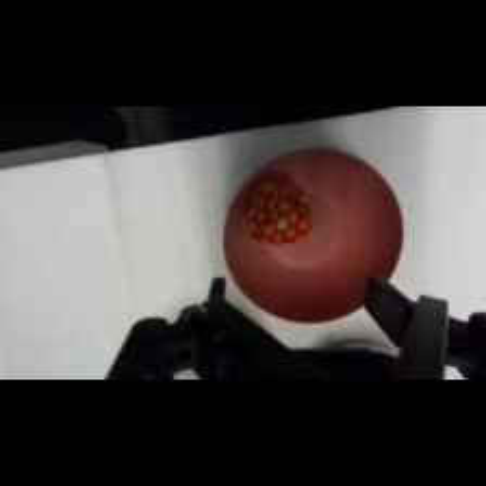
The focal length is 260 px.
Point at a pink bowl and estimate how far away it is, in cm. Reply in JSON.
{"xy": [356, 235], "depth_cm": 29.9}
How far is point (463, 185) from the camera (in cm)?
29.8
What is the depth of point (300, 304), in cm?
29.2
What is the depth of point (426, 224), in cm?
30.8
